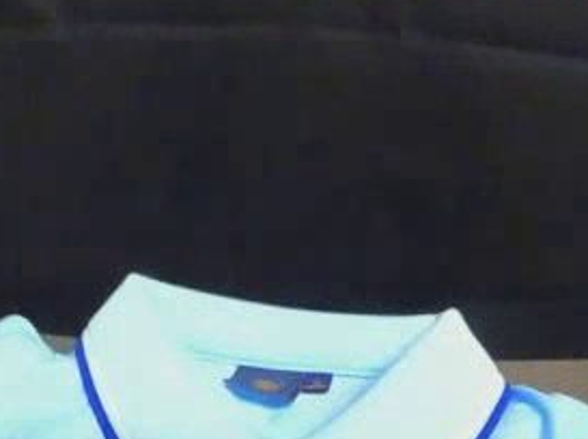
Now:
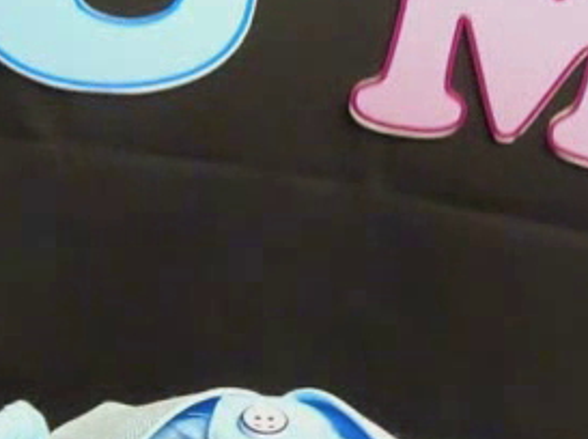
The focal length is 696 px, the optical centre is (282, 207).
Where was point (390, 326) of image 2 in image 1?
[443, 185]
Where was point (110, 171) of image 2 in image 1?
[128, 49]
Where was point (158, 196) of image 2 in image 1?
[181, 70]
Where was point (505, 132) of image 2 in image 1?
out of view
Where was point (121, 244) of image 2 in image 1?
[149, 126]
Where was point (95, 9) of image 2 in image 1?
out of view
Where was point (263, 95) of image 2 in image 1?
out of view
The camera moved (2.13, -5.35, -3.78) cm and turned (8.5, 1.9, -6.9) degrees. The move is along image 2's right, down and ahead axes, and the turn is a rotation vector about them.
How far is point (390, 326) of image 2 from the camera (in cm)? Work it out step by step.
In image 1: (443, 185)
Lens distortion: too large to triangulate
Estimated depth ≈ 76.9 cm
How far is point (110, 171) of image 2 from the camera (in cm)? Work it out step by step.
In image 1: (128, 49)
Lens distortion: too large to triangulate
Estimated depth ≈ 69.3 cm
